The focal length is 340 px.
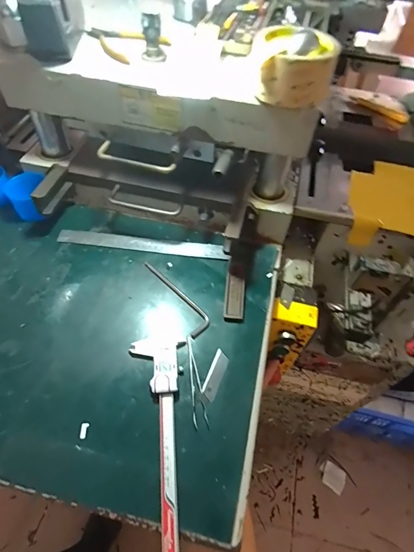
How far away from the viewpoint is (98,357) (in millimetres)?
434

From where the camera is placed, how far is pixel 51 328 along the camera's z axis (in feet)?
1.483

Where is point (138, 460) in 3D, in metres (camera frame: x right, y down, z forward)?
(-0.074, 0.201, 0.370)

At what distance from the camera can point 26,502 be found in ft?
3.534

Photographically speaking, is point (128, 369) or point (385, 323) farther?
point (385, 323)

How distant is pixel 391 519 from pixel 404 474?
6.22 inches

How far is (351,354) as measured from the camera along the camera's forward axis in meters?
0.687

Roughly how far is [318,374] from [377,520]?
73.9cm

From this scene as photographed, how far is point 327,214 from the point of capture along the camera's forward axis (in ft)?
1.706

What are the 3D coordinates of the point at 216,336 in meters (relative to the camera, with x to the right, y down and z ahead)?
(0.013, 0.082, 0.462)

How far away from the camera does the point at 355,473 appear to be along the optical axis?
120.4cm

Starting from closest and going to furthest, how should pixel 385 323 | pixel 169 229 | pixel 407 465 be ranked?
pixel 169 229
pixel 385 323
pixel 407 465

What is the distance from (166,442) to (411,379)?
1.245 m

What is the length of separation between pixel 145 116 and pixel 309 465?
1238mm

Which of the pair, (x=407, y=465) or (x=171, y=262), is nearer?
(x=171, y=262)

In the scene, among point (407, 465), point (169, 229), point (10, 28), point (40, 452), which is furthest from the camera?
point (407, 465)

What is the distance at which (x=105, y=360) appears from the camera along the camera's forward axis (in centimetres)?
43.3

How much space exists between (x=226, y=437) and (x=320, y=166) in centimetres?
45.5

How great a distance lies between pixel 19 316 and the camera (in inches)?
18.21

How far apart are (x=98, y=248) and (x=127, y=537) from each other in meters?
1.008

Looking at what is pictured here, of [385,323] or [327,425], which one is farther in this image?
[327,425]

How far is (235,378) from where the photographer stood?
43.1 centimetres

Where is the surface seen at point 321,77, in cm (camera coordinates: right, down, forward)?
(12.5, -21.6, 36.9)
